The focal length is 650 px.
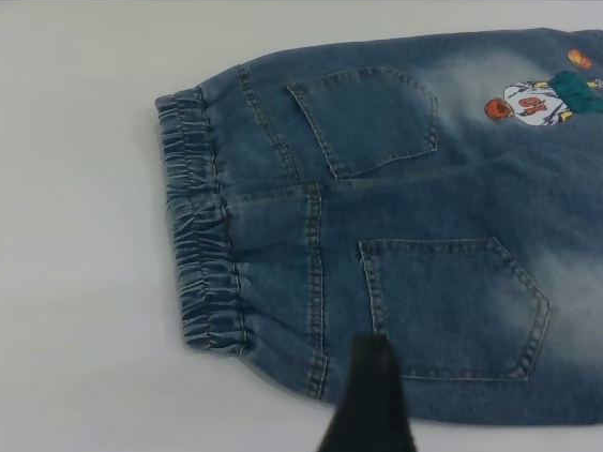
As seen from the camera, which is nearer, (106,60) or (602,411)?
(602,411)

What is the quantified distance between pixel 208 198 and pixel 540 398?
0.280 meters

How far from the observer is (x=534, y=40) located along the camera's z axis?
2.160ft

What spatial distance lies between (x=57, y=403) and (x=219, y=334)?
0.367ft

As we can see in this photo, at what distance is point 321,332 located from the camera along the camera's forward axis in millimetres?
466

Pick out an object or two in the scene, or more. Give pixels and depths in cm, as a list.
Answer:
- waistband (201, 238): 49.1 cm

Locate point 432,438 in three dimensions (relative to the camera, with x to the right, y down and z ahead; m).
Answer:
(0.087, 0.141, 0.437)

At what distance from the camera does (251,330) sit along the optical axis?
456mm

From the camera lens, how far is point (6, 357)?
43.9 centimetres

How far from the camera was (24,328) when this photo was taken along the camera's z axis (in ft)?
1.483

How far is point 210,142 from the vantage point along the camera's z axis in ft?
1.818

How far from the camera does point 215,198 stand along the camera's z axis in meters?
0.513

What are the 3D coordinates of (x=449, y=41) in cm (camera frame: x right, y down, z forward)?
(14.3, -17.9, 64.3)

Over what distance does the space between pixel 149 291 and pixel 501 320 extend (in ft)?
0.833

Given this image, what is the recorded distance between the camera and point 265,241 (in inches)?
19.60

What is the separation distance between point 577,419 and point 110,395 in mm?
312

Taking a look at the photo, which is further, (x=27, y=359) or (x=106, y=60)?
(x=106, y=60)
